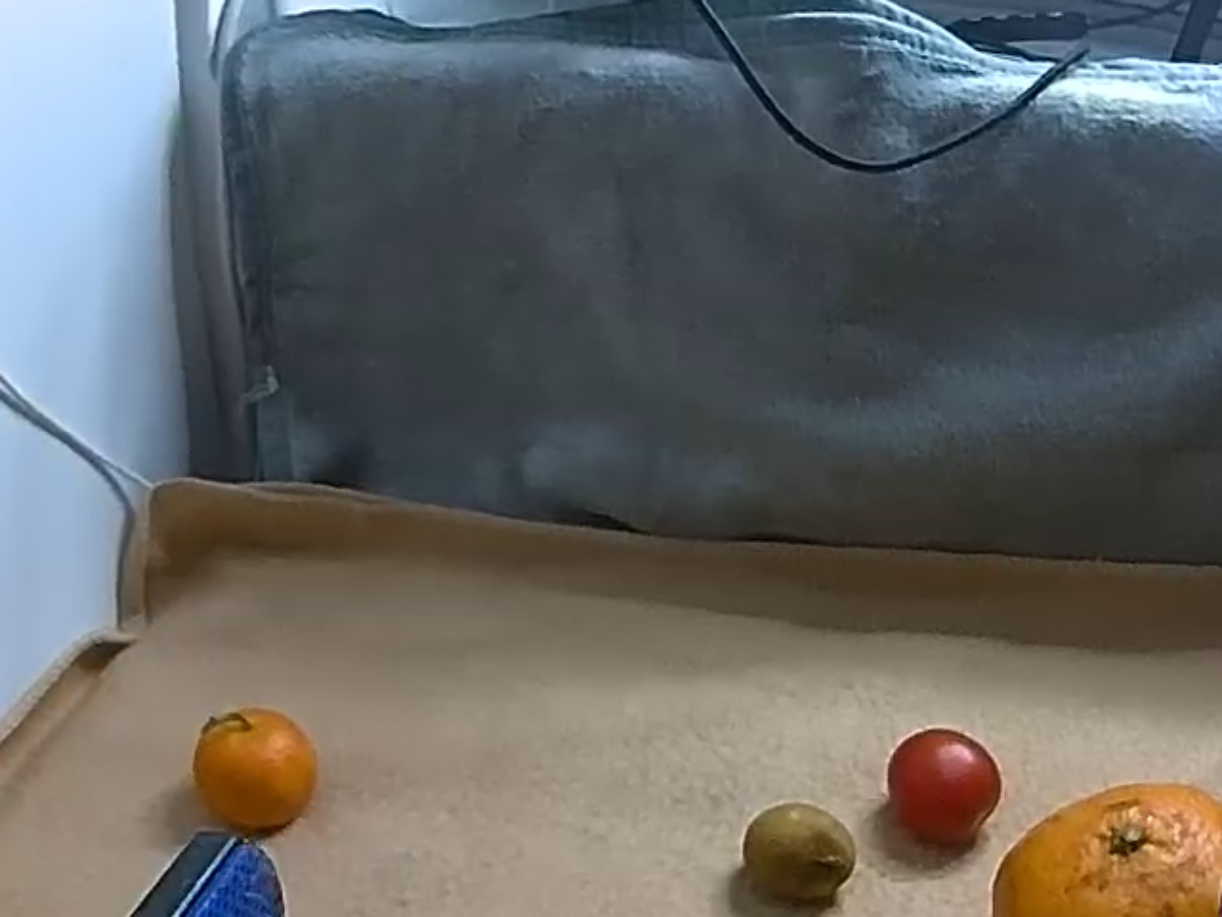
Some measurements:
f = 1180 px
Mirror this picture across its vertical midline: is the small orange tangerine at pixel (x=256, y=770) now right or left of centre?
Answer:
right
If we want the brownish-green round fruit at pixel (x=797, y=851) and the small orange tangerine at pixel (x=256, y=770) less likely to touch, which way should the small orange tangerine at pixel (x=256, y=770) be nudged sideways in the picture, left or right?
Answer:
left
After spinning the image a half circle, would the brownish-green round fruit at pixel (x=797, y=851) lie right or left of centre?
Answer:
left
